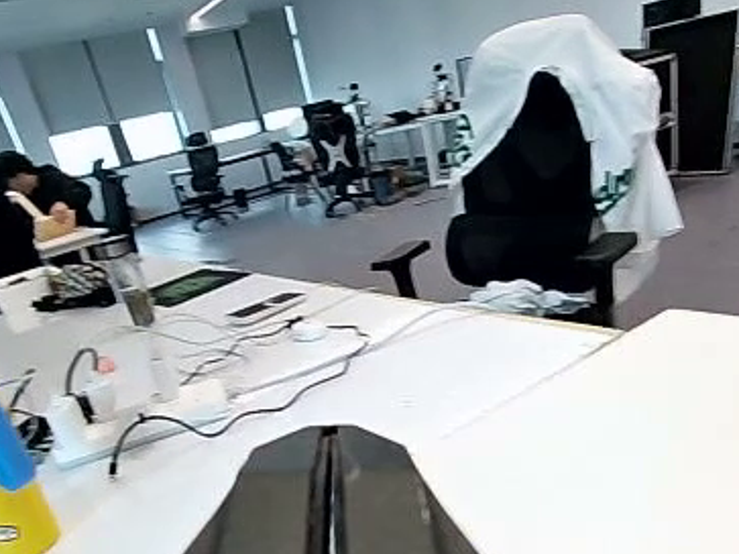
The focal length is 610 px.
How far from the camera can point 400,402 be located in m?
0.586

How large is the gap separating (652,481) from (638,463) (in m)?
0.023

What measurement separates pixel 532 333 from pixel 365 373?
18.6 cm

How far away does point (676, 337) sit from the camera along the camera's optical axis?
24.17 inches

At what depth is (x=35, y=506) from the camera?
0.445 m

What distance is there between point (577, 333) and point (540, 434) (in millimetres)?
195

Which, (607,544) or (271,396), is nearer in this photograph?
(607,544)

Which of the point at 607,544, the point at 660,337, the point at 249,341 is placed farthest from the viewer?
the point at 249,341

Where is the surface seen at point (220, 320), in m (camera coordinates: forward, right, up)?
(0.906, -0.221, -0.064)

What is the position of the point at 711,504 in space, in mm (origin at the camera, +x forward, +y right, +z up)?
(394, 219, -146)

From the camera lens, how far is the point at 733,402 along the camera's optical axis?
496 mm

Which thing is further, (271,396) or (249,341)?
(249,341)

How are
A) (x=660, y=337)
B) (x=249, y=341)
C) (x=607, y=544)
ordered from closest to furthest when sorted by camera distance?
(x=607, y=544), (x=660, y=337), (x=249, y=341)

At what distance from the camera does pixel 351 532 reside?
0.065 m

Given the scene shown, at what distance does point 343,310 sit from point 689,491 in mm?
524

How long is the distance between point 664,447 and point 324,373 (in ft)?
1.136

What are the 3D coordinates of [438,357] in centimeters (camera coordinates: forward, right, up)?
(66.7, 7.5, -8.7)

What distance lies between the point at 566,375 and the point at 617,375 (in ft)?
0.138

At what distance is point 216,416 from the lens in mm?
621

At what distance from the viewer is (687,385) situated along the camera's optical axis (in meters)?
0.530

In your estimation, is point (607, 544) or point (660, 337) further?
point (660, 337)

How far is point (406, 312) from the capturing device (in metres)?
0.812

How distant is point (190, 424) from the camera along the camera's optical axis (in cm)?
61.5
